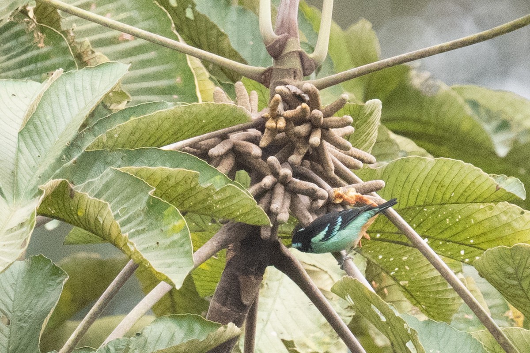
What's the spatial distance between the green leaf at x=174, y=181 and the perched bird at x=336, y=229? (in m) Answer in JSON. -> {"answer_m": 0.21}
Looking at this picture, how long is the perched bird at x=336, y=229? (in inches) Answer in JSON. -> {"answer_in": 5}
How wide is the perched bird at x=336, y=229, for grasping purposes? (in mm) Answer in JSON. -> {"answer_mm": 47}
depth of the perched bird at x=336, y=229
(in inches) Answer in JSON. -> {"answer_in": 40}
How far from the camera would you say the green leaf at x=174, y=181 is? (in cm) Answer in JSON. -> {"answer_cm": 95}
